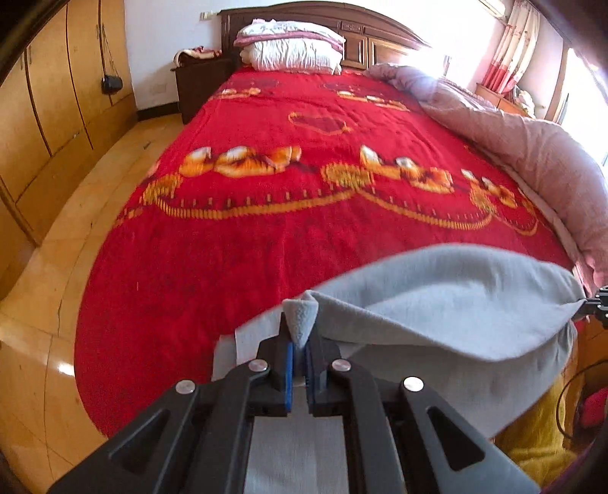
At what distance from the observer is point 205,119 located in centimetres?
50.0

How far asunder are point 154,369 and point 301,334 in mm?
152

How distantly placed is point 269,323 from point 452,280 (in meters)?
0.170

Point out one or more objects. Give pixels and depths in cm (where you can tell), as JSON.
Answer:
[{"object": "dark headboard", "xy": [380, 30]}, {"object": "red blanket", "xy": [265, 243], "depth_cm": 24.0}, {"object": "pink quilt", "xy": [524, 144]}]

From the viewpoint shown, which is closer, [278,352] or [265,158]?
[278,352]

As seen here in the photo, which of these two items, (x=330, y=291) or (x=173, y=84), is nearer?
(x=330, y=291)

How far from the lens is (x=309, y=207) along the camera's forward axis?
0.280 m

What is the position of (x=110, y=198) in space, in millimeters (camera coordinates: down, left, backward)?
(-339, 1031, -968)

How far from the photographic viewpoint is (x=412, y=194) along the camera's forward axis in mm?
321

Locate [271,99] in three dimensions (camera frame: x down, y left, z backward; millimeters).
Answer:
(-502, 73, -605)

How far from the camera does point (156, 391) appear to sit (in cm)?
14.5

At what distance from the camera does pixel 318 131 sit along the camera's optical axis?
0.440 m

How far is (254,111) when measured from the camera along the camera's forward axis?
52.2 cm

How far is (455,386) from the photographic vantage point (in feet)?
0.481

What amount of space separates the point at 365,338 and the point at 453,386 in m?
0.116

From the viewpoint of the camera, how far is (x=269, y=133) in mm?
416

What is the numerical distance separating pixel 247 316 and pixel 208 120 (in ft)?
1.736

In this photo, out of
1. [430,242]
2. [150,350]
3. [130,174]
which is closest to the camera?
[150,350]
